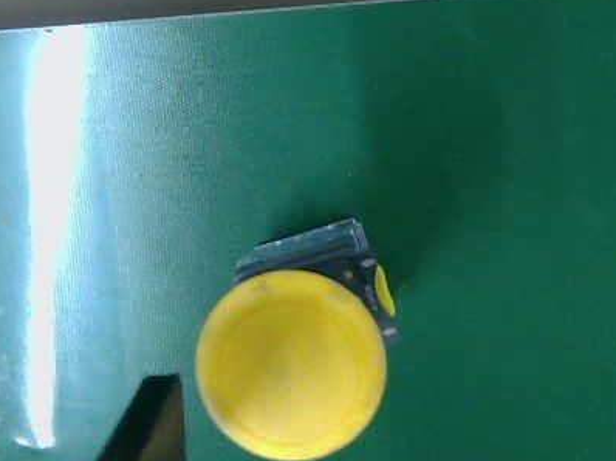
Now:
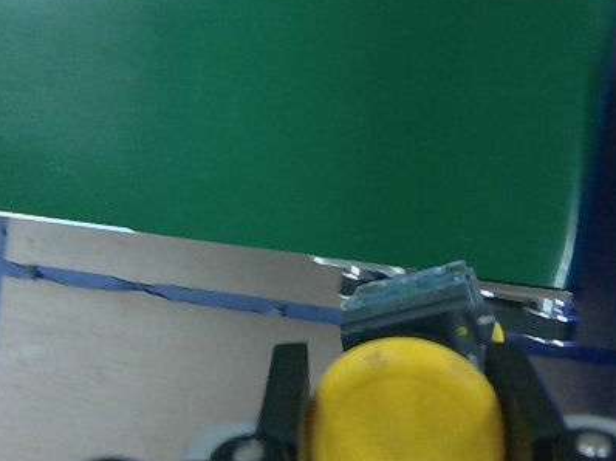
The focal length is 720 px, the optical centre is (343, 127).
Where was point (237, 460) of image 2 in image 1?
on the gripper
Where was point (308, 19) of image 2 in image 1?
out of view
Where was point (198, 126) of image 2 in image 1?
out of view
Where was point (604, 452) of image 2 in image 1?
on the gripper
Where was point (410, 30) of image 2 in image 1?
out of view
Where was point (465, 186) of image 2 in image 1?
out of view
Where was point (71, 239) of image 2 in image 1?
hidden
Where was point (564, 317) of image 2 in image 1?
out of view
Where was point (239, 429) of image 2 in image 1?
on the gripper
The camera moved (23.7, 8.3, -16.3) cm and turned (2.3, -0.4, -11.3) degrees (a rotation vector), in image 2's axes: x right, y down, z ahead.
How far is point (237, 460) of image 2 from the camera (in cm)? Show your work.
In image 1: it moves with the camera, so can't triangulate
Depth by eye ≈ 11.0 cm
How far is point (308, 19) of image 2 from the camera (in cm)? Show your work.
In image 1: out of view, so can't triangulate
Depth by eye ≈ 36.6 cm
